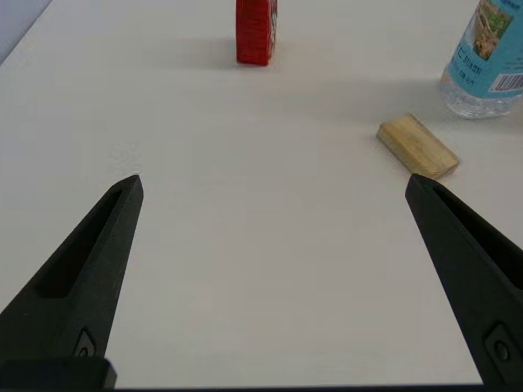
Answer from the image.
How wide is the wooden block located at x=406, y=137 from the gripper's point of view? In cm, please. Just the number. 3.4
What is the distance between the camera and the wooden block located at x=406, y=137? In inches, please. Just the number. 11.1
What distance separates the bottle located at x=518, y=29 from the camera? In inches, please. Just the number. 9.7
